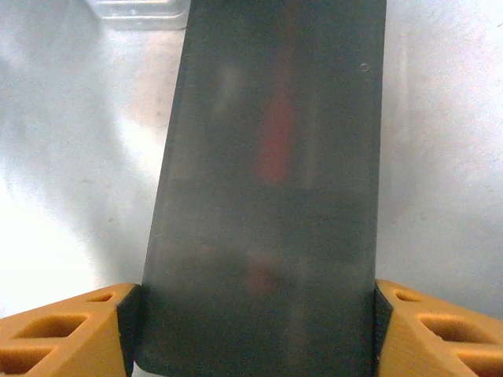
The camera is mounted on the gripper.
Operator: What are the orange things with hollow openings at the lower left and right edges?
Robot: They are the fingers of the gripper.
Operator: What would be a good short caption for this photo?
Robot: Dark flat item between orange gripper fingers
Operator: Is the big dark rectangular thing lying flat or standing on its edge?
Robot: It looks to be lying flat
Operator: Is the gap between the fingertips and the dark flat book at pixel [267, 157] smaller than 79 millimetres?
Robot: yes
